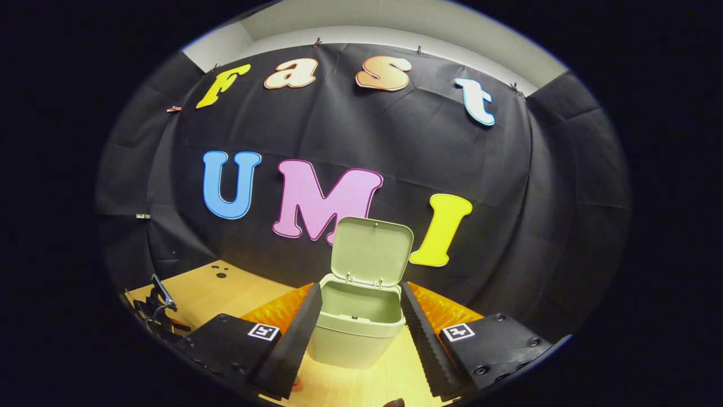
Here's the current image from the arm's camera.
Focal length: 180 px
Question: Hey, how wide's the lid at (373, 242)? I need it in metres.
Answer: 0.194 metres.

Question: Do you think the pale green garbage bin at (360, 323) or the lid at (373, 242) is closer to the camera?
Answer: The pale green garbage bin.

